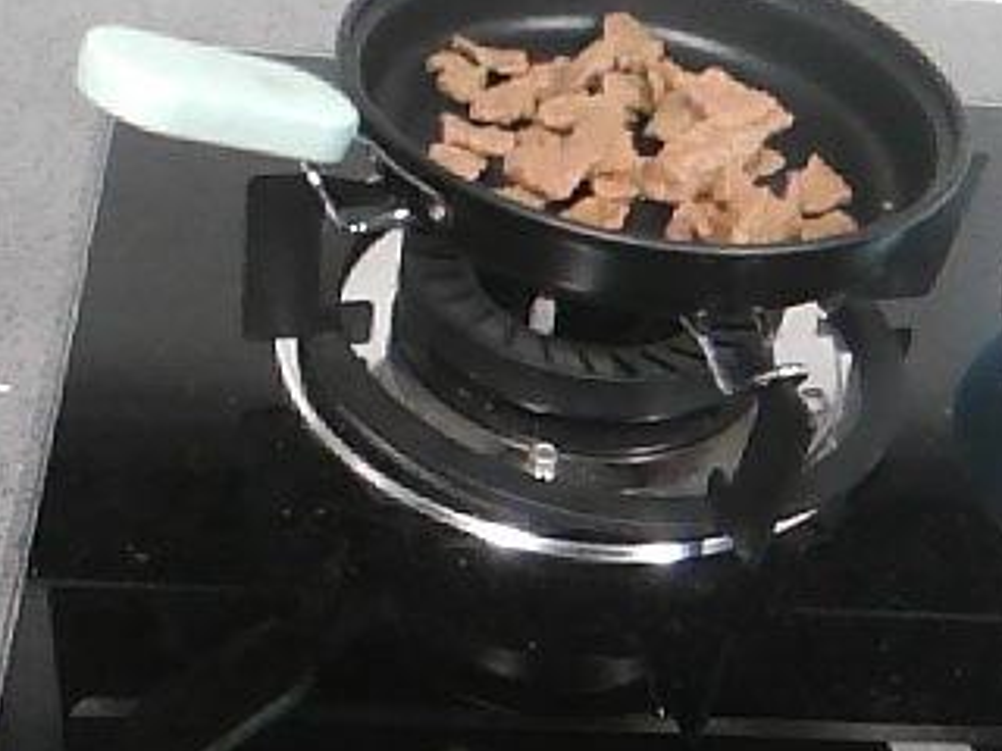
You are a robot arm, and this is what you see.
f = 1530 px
To sit at the horizontal centre of the frame, the pan at column 875, row 107 should move left.
In the frame, the pan at column 875, row 107 relative to the pale green handle is on the right.
